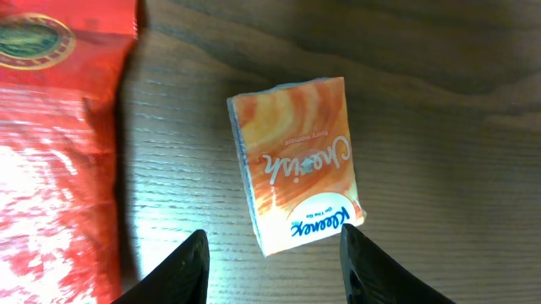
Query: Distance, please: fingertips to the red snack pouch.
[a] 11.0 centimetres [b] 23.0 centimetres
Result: a
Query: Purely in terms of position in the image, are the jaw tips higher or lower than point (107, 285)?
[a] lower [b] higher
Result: b
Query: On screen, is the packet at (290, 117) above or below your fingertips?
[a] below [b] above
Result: b
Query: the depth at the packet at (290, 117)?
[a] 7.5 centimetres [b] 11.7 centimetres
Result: b
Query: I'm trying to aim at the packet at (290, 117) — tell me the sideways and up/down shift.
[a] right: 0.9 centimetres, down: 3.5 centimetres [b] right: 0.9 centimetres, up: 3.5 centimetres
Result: b
